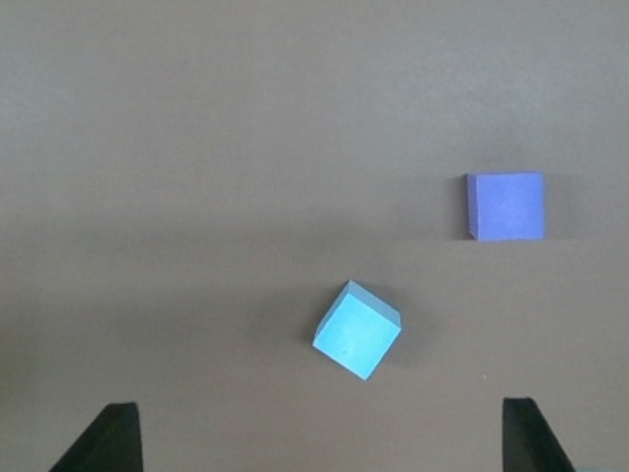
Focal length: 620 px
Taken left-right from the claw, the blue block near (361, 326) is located 1.3 centimetres to the right.
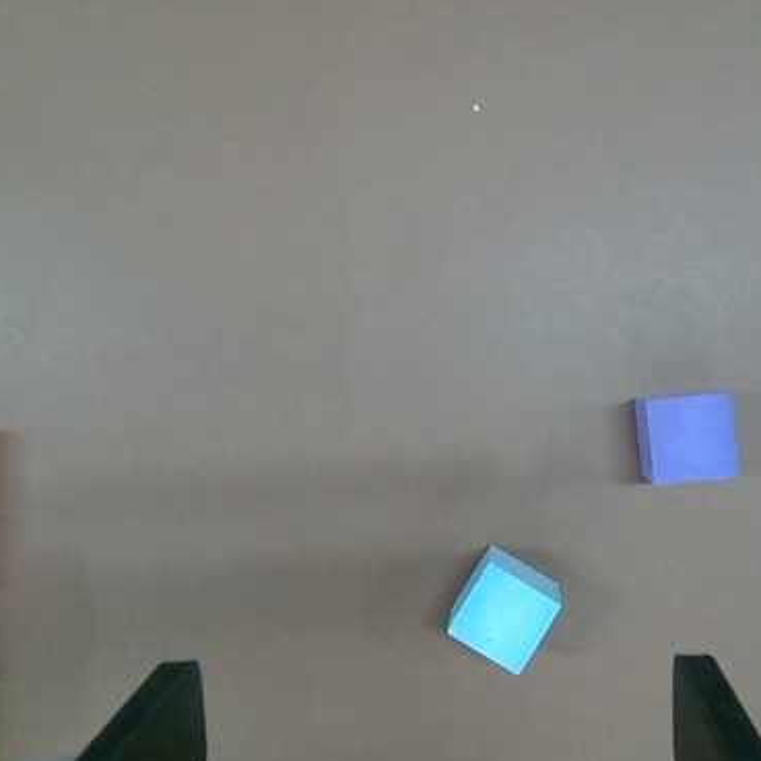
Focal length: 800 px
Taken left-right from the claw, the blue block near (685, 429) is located 14.9 centimetres to the right.
